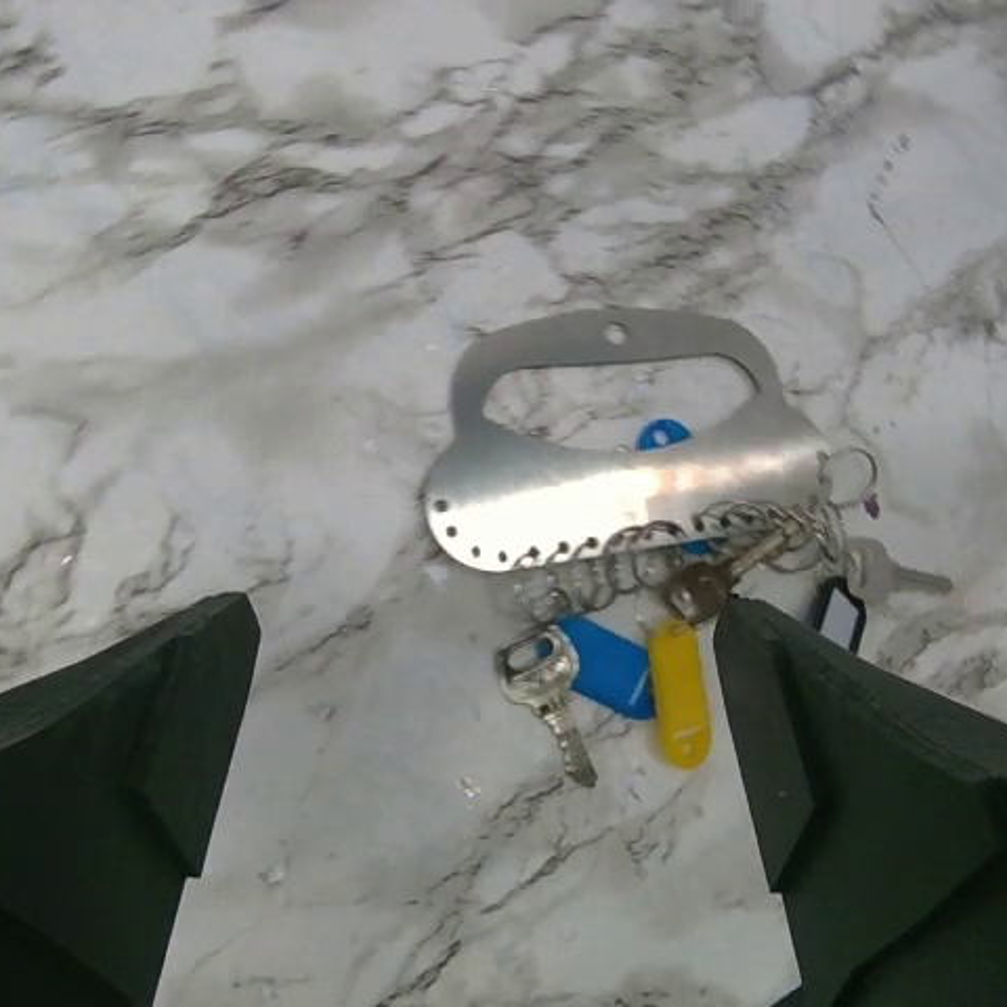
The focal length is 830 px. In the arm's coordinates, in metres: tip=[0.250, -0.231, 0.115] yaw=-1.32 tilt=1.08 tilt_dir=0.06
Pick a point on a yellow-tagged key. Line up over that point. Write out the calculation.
Yellow-tagged key: pixel (674, 649)
Spot straight below the gripper: (377, 633)
Error right in the picture: about 0.096 m
Error up in the picture: about -0.004 m
Picture right, in the arm's axes = (cos(yaw), sin(yaw)) = (cos(-1.32), sin(-1.32)) = (0.248, -0.969)
Picture up, in the arm's axes = (-sin(yaw), cos(yaw)) = (0.969, 0.248)
Move = error right * picture right + error up * picture up = 0.096 * (0.248, -0.969) + (-0.004) * (0.969, 0.248) = (0.020, -0.094) m
New position = tip + move = (0.250, -0.231) + (0.020, -0.094) = (0.270, -0.325) m
Distance to move = sqrt(0.020^2 + (-0.094)^2) = 0.096 m
Lined up already (within 0.02 m)? 0.096 >= 0.02, so no
